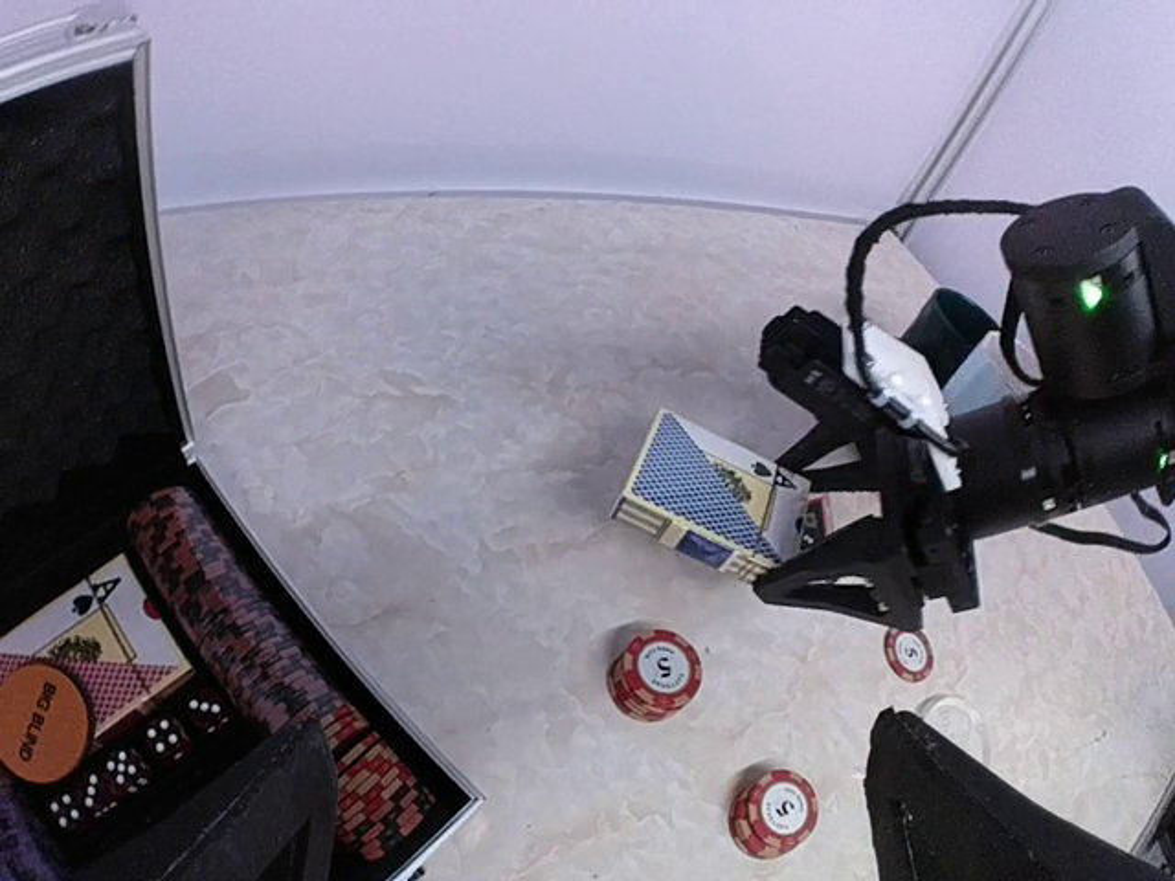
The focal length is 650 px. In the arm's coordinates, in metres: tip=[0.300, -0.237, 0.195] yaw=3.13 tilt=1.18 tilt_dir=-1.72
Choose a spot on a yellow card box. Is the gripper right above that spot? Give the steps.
Yellow card box: pixel (711, 500)
Where the gripper would land: (461, 843)
Gap right in the image ≈ 0.098 m
Gap up in the image ≈ 0.151 m
Image right, in the arm's axes = (cos(yaw), sin(yaw)) = (cos(3.13), sin(3.13)) = (-1.000, 0.012)
Image up, in the arm's axes = (-sin(yaw), cos(yaw)) = (-0.012, -1.000)
Move = gap right * image right + gap up * image up = 0.098 * (-1.000, 0.012) + 0.151 * (-0.012, -1.000) = (-0.100, -0.150) m
New position = tip + move = (0.300, -0.237) + (-0.100, -0.150) = (0.200, -0.387) m
Distance to move = sqrt((-0.100)^2 + (-0.150)^2) = 0.180 m
Lined up (within 0.02 m)? 0.180 >= 0.02, so no
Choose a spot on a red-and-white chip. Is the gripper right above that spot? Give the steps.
Red-and-white chip: pixel (907, 650)
Where the gripper would land: (461, 843)
Gap right in the image ≈ 0.264 m
Gap up in the image ≈ 0.105 m
Image right, in the arm's axes = (cos(yaw), sin(yaw)) = (cos(3.13), sin(3.13)) = (-1.000, 0.012)
Image up, in the arm's axes = (-sin(yaw), cos(yaw)) = (-0.012, -1.000)
Move = gap right * image right + gap up * image up = 0.264 * (-1.000, 0.012) + 0.105 * (-0.012, -1.000) = (-0.265, -0.102) m
New position = tip + move = (0.300, -0.237) + (-0.265, -0.102) = (0.035, -0.339) m
Distance to move = sqrt((-0.265)^2 + (-0.102)^2) = 0.284 m
Lined up (within 0.02 m)? 0.284 >= 0.02, so no
